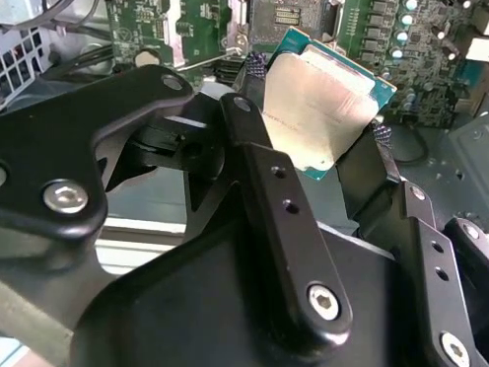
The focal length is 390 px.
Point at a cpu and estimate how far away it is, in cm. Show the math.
Position in the image: (317, 113)
Endpoints: (265, 78), (359, 135)
Apparent size = √((359 - 265)² + (135 - 78)²) = 110 px
True size ≈ 4.3 cm
Distance = focal length × true size / apparent size = 390 × 4.3 / 110 = 15.2 cm
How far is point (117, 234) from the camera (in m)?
0.235
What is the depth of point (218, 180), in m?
0.097
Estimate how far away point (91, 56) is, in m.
0.341
